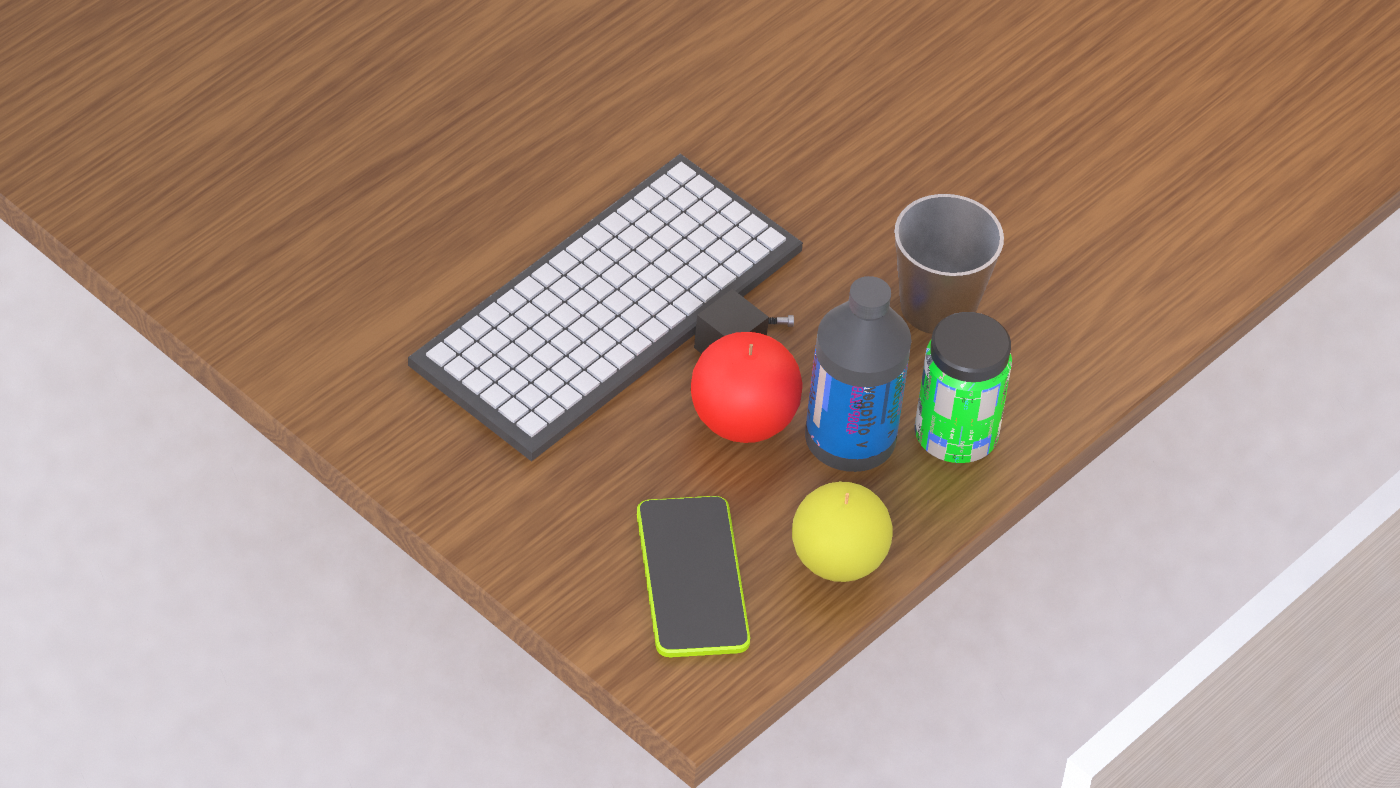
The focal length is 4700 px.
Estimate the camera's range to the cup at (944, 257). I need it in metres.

3.62 m

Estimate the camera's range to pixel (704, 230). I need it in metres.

3.63 m

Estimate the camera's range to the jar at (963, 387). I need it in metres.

3.45 m

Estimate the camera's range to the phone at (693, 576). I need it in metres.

3.42 m

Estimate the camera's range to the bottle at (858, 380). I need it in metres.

3.43 m

